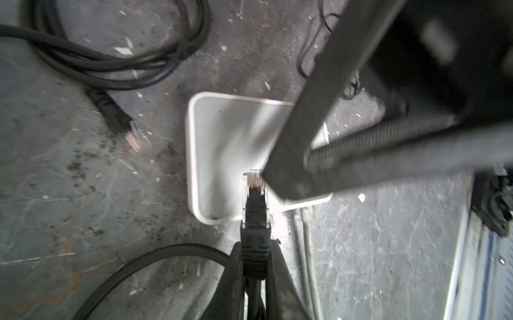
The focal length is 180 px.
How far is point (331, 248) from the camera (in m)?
0.153
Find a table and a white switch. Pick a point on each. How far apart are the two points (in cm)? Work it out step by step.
Table: at (83, 180), depth ~ 10.2 cm
White switch: at (222, 144), depth ~ 10.4 cm
Offset in the image plane ~ 8.1 cm
Depth offset = 10.4 - 10.2 = 0.2 cm
Total distance = sqrt(offset in the image plane**2 + depth offset**2) = sqrt(8.1**2 + 0.2**2) = 8.1 cm
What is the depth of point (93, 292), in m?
0.096
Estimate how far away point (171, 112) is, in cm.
12.5
